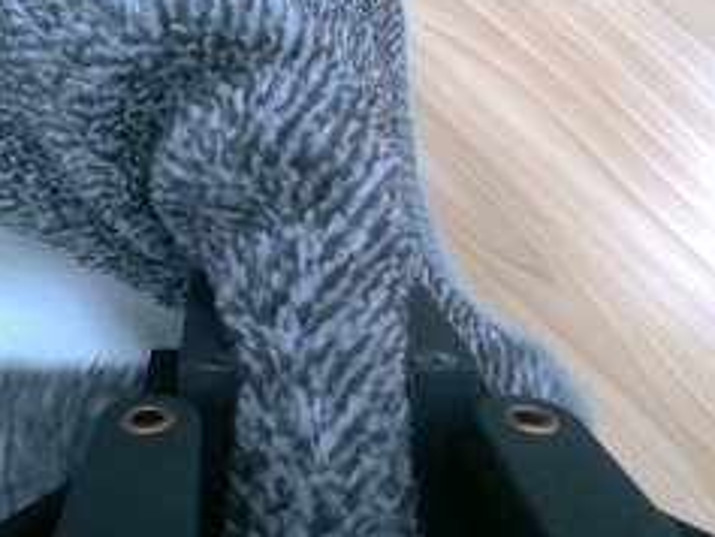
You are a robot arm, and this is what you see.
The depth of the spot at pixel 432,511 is 0.078 m.
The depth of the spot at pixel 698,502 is 0.224 m.
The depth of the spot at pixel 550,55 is 0.282 m.
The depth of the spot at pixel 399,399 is 0.076 m.
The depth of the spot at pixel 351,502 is 0.071 m.
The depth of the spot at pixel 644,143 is 0.272 m.
